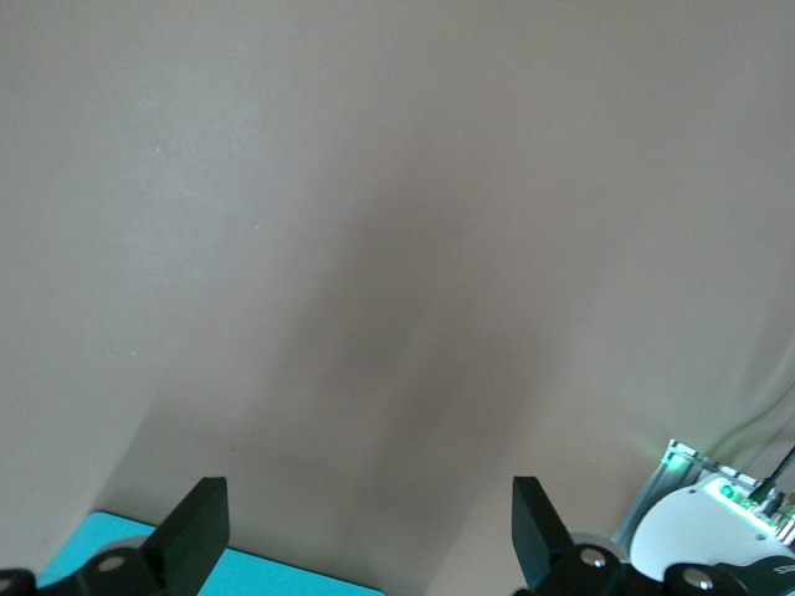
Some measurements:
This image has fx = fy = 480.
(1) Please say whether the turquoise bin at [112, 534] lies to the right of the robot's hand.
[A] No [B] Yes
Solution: A
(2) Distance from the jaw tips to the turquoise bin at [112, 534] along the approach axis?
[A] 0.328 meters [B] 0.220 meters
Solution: B
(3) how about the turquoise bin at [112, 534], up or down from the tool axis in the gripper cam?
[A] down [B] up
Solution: A
